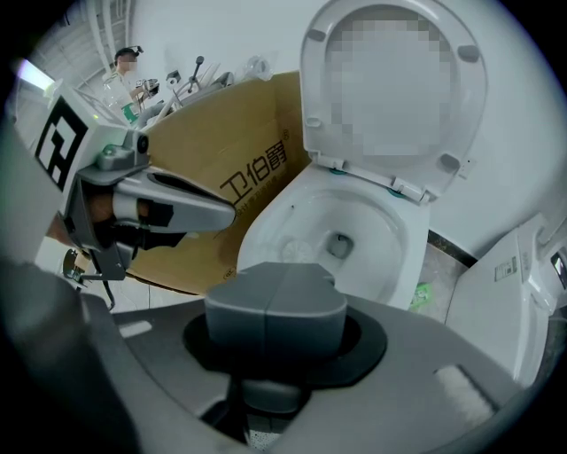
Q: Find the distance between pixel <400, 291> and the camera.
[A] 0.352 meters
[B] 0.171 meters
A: B
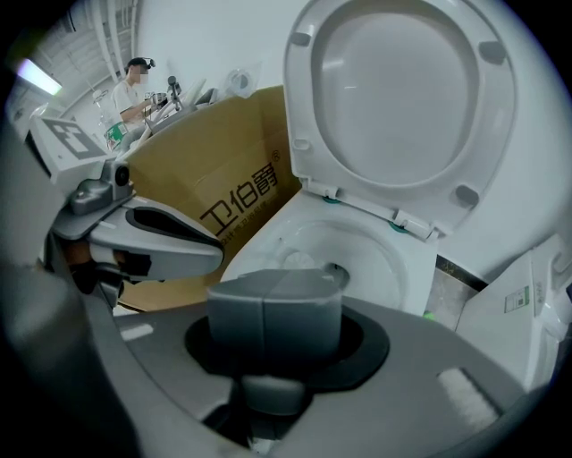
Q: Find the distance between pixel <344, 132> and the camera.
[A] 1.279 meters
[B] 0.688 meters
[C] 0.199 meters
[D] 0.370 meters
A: C
